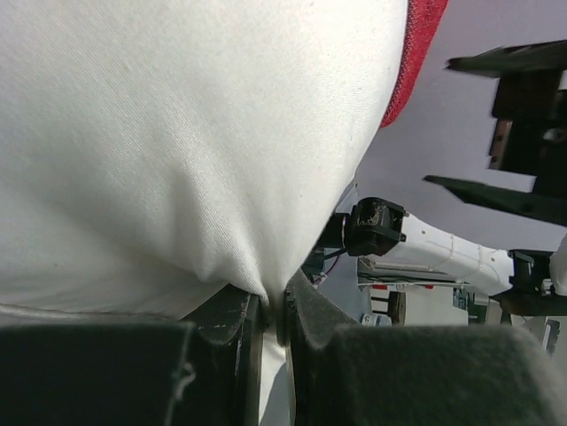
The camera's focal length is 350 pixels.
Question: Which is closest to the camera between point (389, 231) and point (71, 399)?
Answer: point (71, 399)

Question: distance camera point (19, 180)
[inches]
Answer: 3.4 inches

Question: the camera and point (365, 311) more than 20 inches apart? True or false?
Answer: true

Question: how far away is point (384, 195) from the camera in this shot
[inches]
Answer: 33.4 inches

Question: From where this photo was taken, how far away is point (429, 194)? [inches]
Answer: 31.5 inches

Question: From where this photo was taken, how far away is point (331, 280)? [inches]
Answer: 28.5 inches

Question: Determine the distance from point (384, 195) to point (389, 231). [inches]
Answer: 13.4 inches

